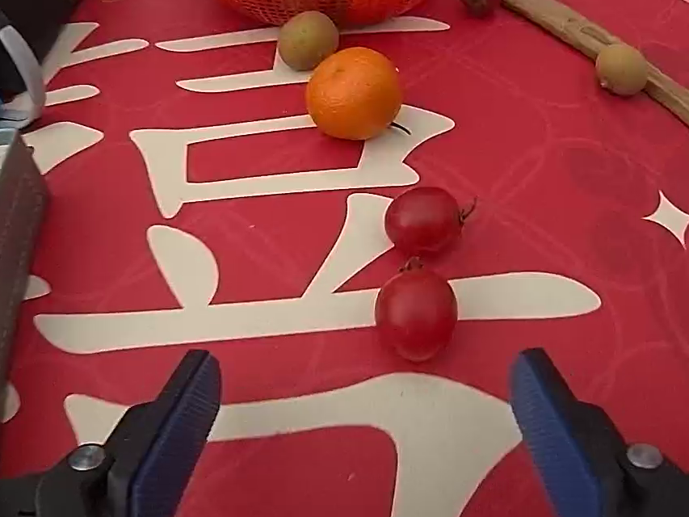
Would you mind estimating how wide the red cherry tomato @ x=418, y=303 is? (Unit: cm) Roughly is fine.

2

Let's figure out how wide the mandarin @ x=351, y=94 is. (Unit: cm) Roughly is fine.

3

Which is at a greater distance from the camera, the kiwi @ x=306, y=40 or the red cherry tomato @ x=418, y=303?

kiwi

